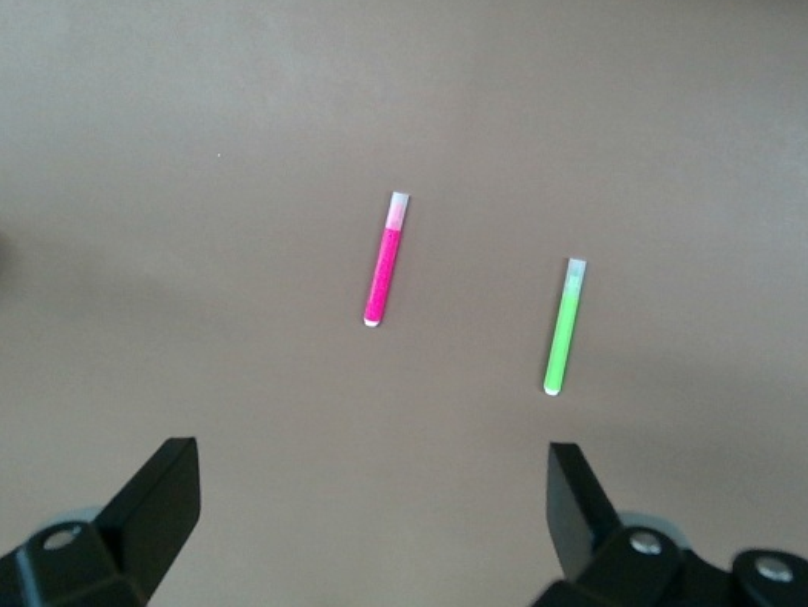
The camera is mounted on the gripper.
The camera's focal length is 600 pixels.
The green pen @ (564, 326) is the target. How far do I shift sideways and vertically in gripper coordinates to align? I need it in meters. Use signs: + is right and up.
0.152, -0.067
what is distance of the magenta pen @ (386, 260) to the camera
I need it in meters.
0.579
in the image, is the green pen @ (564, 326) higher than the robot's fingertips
yes
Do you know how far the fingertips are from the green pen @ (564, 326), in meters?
0.425
